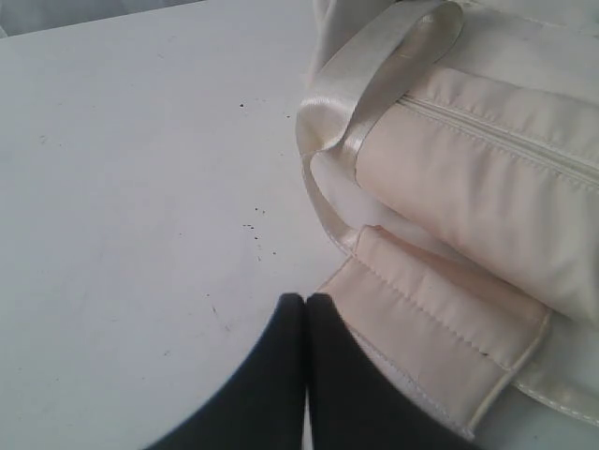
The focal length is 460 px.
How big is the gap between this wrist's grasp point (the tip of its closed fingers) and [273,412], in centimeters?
5.2

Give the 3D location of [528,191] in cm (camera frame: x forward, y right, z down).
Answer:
(21.3, 10.6, -0.6)

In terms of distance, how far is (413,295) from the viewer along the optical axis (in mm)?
255

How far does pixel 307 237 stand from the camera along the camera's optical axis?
304 mm

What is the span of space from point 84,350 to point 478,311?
0.724 feet

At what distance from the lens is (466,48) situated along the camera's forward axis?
28.1 centimetres

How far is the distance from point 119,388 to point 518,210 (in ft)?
0.728

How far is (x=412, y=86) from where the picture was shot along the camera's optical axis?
0.273 meters

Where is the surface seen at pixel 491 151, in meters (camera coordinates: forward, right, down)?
(0.228, 0.095, -0.026)

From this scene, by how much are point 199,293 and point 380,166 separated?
13.4cm

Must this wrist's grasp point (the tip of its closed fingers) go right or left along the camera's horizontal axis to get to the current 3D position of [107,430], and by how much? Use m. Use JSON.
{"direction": "left", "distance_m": 0.098}

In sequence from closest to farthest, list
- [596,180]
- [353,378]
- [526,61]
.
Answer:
[353,378], [596,180], [526,61]

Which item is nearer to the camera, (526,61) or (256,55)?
(526,61)

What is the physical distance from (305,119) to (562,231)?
15.7 centimetres

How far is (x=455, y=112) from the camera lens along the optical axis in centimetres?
25.0

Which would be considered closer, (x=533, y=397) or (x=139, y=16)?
(x=533, y=397)

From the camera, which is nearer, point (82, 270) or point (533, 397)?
point (533, 397)

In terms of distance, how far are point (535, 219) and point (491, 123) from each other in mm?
57

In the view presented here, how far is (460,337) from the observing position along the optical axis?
9.21 inches

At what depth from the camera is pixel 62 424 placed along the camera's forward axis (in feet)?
0.790

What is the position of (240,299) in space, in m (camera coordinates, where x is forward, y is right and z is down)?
(0.278, -0.035, 0.057)

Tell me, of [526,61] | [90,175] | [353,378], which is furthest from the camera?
[90,175]

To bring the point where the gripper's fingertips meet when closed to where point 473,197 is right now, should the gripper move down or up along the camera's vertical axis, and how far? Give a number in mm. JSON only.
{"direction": "up", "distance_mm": 35}

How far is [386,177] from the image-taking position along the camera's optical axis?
0.852 feet

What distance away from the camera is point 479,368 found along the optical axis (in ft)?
0.728

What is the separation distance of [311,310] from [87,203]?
1.009ft

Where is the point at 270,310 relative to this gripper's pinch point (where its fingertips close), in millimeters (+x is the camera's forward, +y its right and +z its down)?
(149, -17, 30)
